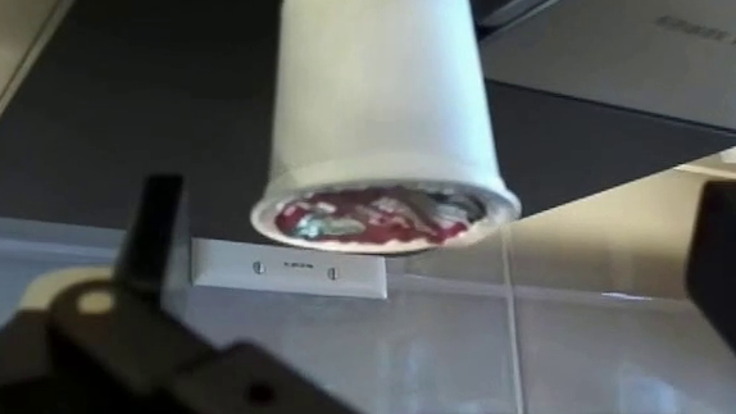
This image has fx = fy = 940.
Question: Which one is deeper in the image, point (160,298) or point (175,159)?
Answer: point (175,159)

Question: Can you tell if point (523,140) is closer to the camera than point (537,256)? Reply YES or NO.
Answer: YES

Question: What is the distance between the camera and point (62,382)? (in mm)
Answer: 111

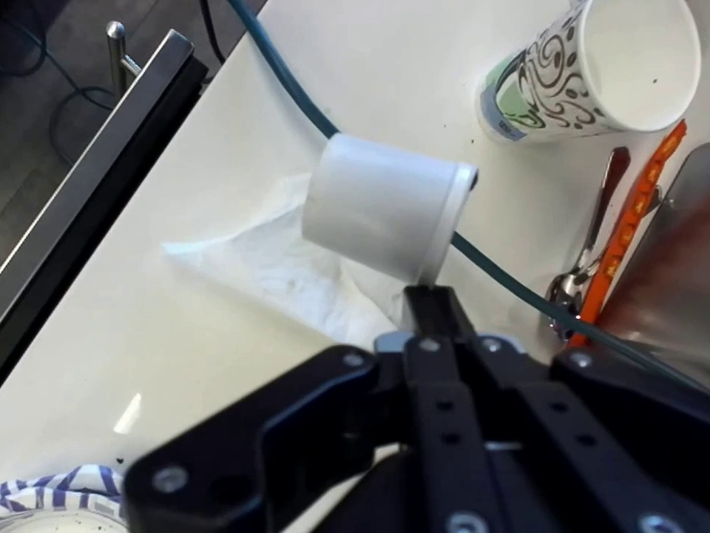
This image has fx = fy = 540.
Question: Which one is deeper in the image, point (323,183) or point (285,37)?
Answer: point (285,37)

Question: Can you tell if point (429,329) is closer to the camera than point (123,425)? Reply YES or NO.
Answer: YES

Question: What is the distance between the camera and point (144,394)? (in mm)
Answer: 317

